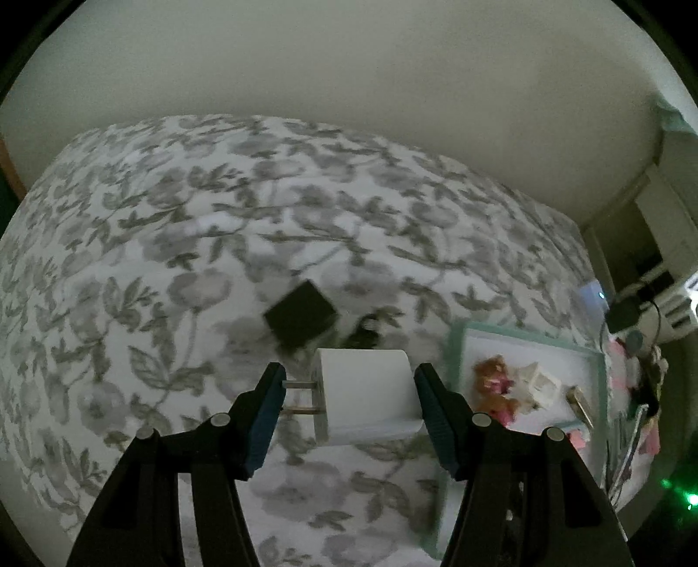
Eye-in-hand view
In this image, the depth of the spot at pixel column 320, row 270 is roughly 26.1 centimetres.
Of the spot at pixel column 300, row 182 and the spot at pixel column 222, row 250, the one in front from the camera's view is the spot at pixel column 222, row 250.
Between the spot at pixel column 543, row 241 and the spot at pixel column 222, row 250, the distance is 48.3 centimetres.
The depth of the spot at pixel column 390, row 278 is 27.0 centimetres.
